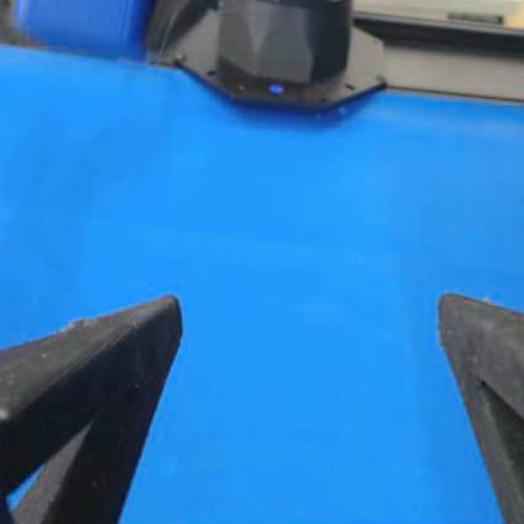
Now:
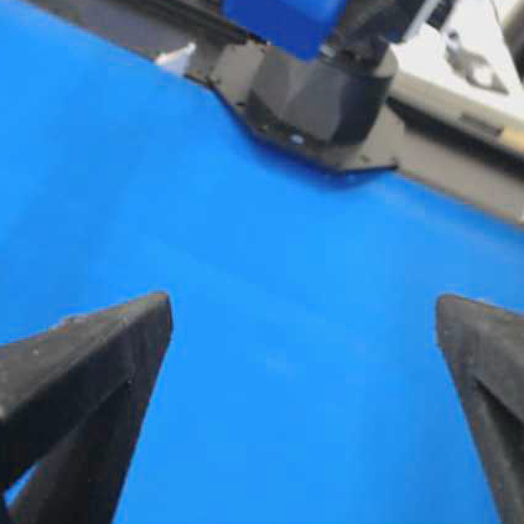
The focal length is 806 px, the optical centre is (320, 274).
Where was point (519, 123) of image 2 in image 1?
[510, 4]
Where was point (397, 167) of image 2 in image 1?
[385, 86]
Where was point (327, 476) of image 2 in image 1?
[386, 405]
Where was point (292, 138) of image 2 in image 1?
[271, 89]
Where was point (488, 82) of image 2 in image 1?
out of view
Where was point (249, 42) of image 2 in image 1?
[209, 11]
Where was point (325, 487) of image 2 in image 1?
[386, 416]
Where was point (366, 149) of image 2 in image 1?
[348, 77]
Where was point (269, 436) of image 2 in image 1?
[318, 383]
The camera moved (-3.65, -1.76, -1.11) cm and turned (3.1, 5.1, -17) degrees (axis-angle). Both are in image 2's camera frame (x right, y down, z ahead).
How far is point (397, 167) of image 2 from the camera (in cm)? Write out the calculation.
Same point in image 1: (385, 86)
Lens distortion: small
With the camera's turn undone = (385, 86) rotated by (-3.1, -5.1, 17) degrees = (359, 148)
Disparity in x = 359 - 397 = -38 px
Pixels from centre = 359 - 320 = 39 px
Depth = (focal length * move right - pixels from centre * move ahead) / disparity = (806 * (-3.65) - 39 * (-1.11)) / (-38) = (-2941.9 - (-43.29)) / (-38) = -2898.61 / (-38) = 76.3 cm
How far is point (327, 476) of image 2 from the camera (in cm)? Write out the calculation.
Same point in image 1: (386, 405)
Lens distortion: small
With the camera's turn undone = (386, 405) rotated by (-3.1, -5.1, 17) degrees = (267, 453)
Disparity in x = 267 - 327 = -60 px
Pixels from centre = 267 - 320 = -53 px
Depth = (focal length * move right - pixels from centre * move ahead) / disparity = (806 * (-3.65) - (-53) * (-1.11)) / (-60) = (-2941.9 - 58.83) / (-60) = -3000.73 / (-60) = 50.0 cm
